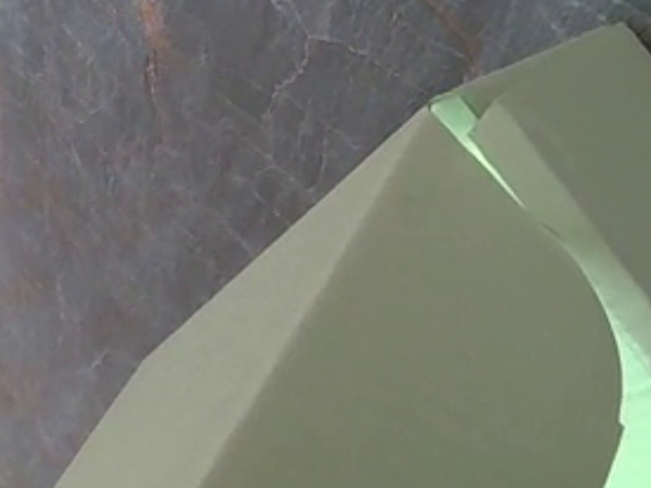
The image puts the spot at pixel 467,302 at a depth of twelve centimetres.
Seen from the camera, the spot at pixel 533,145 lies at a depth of thirteen centimetres.
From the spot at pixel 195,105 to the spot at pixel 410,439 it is sixteen centimetres.
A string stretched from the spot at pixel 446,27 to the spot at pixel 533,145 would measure six centimetres.
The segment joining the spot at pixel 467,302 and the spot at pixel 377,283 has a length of one centimetre.
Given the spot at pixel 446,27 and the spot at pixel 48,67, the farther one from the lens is the spot at pixel 48,67.
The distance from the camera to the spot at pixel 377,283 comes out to eleven centimetres.
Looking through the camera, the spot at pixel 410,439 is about eleven centimetres away.
